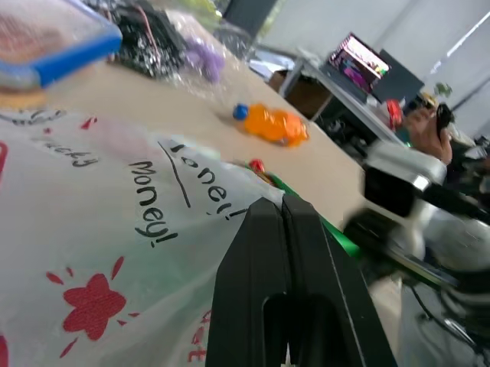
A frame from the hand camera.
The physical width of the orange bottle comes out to 49 mm.
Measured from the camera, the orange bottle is 496 mm away.
